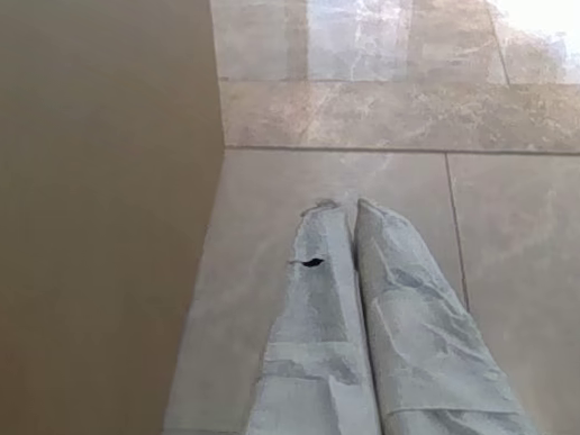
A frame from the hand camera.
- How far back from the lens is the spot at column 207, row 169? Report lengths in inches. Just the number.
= 46.6
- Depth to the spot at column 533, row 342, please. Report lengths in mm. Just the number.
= 989
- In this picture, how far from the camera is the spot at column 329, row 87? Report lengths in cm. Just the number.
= 152.5
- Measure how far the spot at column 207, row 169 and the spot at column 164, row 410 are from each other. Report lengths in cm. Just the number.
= 42.1
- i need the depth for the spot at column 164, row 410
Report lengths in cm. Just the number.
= 90.9
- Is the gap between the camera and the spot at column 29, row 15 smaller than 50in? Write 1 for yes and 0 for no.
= 1
